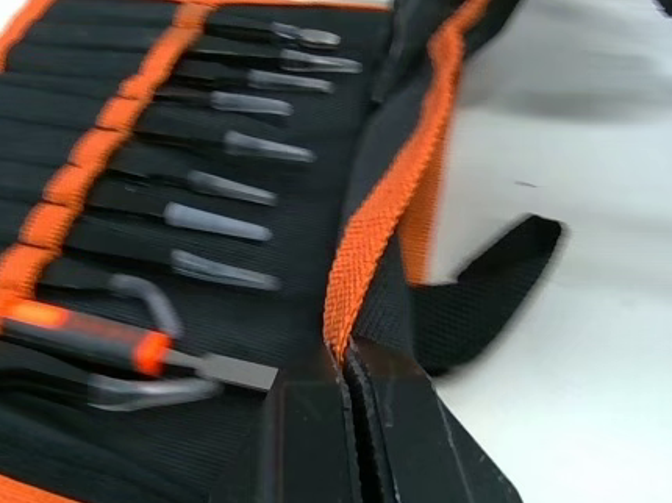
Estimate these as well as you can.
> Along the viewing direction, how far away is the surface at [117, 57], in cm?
21.8 centimeters
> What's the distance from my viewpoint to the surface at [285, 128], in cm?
19.8 centimeters
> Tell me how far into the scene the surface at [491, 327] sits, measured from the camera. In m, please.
0.144 meters
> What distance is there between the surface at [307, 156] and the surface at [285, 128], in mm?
17 millimeters
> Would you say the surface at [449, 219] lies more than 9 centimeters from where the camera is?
Yep
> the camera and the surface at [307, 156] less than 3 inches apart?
Nope
